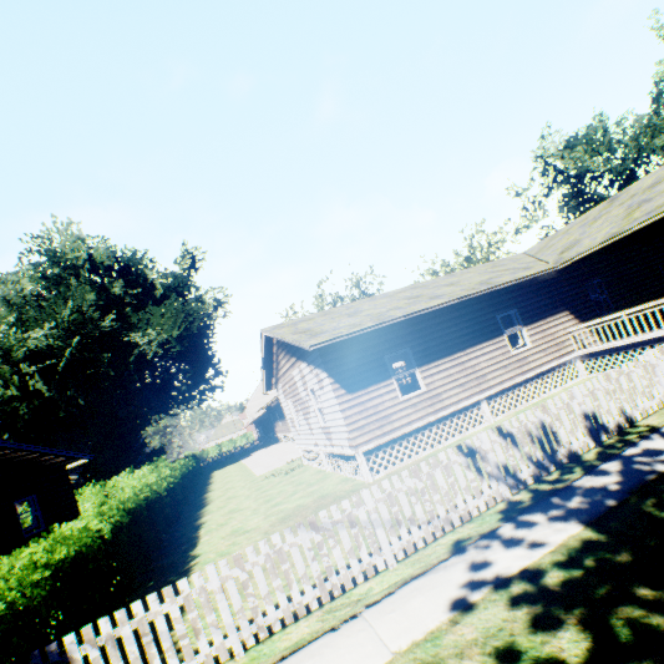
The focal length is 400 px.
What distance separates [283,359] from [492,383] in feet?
29.3

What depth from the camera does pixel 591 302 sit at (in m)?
16.4

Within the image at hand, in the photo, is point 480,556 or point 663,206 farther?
point 663,206

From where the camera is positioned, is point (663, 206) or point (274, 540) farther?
point (663, 206)

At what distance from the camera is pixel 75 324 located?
3827cm

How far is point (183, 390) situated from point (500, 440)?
40546 mm

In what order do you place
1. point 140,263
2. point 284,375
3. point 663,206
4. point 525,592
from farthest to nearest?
point 140,263
point 284,375
point 663,206
point 525,592

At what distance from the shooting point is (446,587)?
484cm

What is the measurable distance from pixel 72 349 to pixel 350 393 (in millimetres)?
29884

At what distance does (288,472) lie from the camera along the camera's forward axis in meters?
20.6

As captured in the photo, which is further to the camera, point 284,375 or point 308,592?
point 284,375

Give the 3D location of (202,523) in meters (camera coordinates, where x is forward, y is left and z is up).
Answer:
(15.85, 5.17, -7.79)

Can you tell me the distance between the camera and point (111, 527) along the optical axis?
31.4 ft

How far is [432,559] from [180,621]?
3.61 meters

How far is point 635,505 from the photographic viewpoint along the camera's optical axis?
196 inches

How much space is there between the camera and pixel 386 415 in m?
12.8

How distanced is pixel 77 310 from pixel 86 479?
1721 centimetres

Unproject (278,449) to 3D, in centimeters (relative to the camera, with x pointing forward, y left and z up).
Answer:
(3878, 516, -1167)

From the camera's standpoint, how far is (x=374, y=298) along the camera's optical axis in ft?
61.5

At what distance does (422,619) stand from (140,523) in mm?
10559

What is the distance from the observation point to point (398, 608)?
15.8ft

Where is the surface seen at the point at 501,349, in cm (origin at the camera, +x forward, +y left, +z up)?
(1463, -640, -71)

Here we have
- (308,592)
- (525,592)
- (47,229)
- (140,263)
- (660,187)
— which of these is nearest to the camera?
(525,592)
